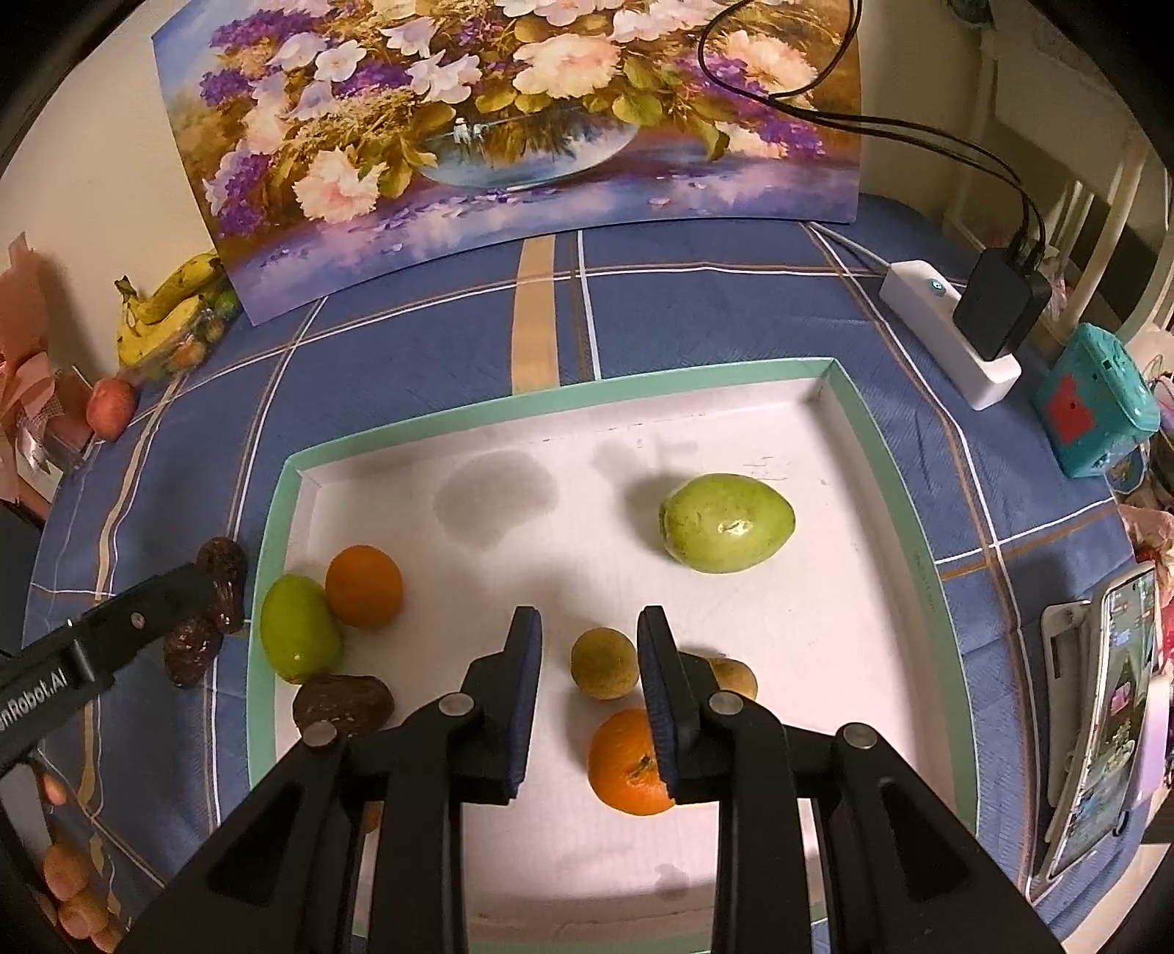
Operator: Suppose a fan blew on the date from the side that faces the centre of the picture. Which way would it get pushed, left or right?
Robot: left
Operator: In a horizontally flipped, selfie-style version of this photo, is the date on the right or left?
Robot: right
